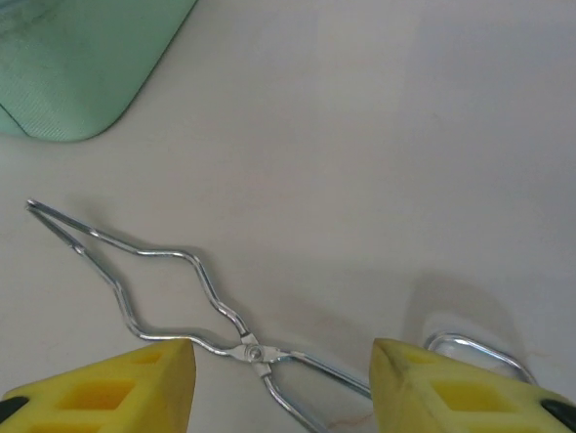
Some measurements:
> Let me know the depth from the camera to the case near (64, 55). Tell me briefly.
Estimated at 18.8 centimetres.
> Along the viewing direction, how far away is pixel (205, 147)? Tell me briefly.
That's 22.0 centimetres.
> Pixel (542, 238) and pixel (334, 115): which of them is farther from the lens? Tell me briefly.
The more distant is pixel (334, 115).
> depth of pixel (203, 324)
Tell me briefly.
Its depth is about 16.9 centimetres.
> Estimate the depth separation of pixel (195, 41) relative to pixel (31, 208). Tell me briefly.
Roughly 6.4 centimetres farther from the camera.
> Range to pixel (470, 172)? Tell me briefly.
Roughly 20.0 centimetres.
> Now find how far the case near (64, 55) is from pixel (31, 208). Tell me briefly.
Approximately 8.3 centimetres.
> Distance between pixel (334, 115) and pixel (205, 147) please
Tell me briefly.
Best guess: 7.7 centimetres.
